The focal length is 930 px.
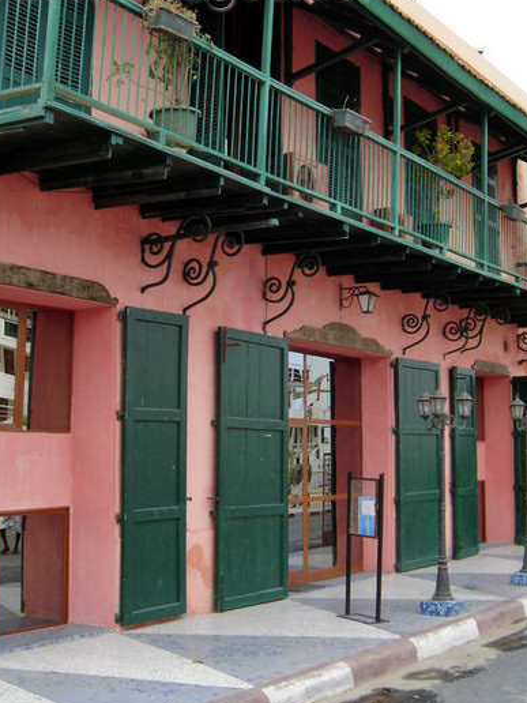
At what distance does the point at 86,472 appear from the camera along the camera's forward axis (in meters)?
8.57

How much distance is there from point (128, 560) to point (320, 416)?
4.59 meters

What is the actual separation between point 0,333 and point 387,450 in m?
6.28

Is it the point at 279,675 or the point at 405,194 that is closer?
the point at 279,675

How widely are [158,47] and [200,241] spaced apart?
2.09 m

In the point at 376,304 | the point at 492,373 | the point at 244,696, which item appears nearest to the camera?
the point at 244,696

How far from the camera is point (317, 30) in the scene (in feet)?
38.1

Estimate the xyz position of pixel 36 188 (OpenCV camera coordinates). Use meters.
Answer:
(-1.95, -1.39, 7.84)

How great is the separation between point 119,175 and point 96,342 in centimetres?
178

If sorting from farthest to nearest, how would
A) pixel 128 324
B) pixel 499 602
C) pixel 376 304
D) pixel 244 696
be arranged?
1. pixel 376 304
2. pixel 499 602
3. pixel 128 324
4. pixel 244 696

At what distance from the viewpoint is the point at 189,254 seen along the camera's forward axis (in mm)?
9466

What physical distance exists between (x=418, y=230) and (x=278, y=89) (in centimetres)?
391

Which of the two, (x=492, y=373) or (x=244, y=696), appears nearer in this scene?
(x=244, y=696)

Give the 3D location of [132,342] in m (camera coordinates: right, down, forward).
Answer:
(-1.22, -0.08, 8.60)

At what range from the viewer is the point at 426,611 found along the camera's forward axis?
32.2ft

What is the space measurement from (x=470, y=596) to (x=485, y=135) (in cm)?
608

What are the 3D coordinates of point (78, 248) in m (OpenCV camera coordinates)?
(-1.66, -0.92, 8.24)

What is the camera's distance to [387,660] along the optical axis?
311 inches

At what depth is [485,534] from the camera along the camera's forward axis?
54.8ft

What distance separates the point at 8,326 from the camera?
8246 millimetres

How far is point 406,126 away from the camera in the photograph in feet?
43.2

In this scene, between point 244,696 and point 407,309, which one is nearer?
point 244,696

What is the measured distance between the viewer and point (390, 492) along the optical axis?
12787 mm
